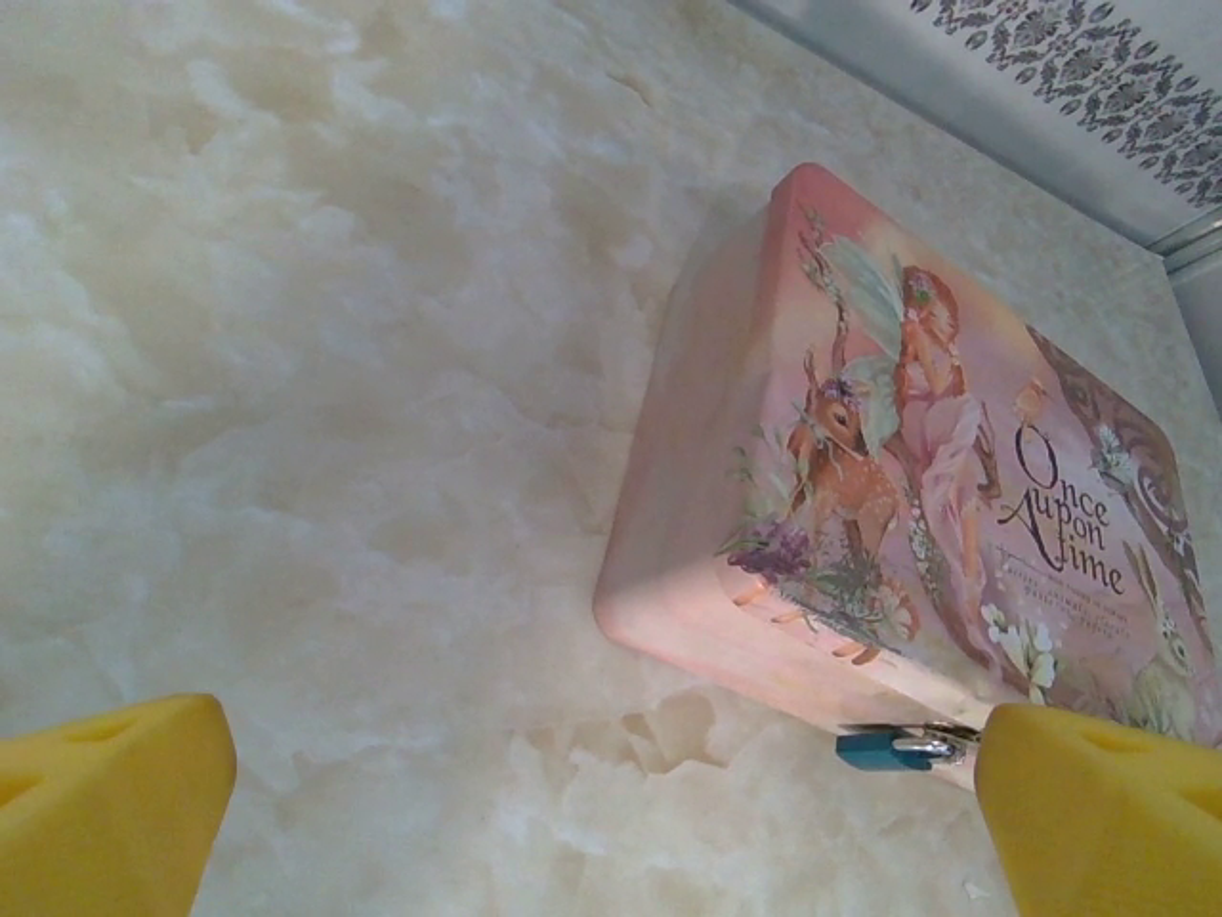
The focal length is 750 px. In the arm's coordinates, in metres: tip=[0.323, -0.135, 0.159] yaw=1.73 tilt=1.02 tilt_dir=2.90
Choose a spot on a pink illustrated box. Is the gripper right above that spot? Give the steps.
Pink illustrated box: pixel (892, 514)
Spot straight below the gripper: (324, 782)
Offset right in the image ≈ 0.140 m
Offset up in the image ≈ 0.078 m
Image right, in the arm's axes = (cos(yaw), sin(yaw)) = (cos(1.73), sin(1.73)) = (-0.159, 0.987)
Image up, in the arm's axes = (-sin(yaw), cos(yaw)) = (-0.987, -0.159)
Move = offset right * image right + offset up * image up = 0.140 * (-0.159, 0.987) + 0.078 * (-0.987, -0.159) = (-0.099, 0.126) m
New position = tip + move = (0.323, -0.135) + (-0.099, 0.126) = (0.224, -0.009) m
Distance to move = sqrt((-0.099)^2 + 0.126^2) = 0.160 m
Lined up (within 0.02 m)? 0.160 >= 0.02, so no
